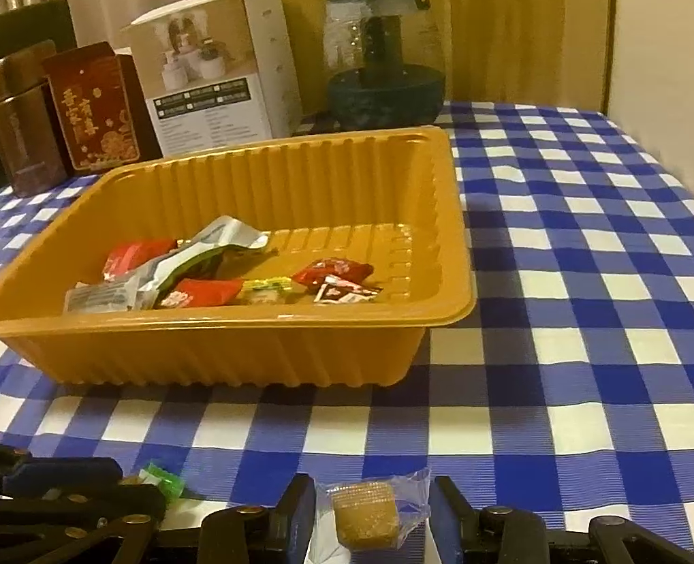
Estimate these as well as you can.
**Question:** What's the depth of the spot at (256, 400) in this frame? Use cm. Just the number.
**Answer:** 24.2

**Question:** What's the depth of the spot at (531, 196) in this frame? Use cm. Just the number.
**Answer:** 39.0

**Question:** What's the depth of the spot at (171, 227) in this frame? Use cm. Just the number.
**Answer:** 39.2

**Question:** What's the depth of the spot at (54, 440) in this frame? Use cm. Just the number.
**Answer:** 23.5

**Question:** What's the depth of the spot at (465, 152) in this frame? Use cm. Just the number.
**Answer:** 47.9

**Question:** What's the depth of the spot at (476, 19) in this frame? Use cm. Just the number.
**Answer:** 54.6

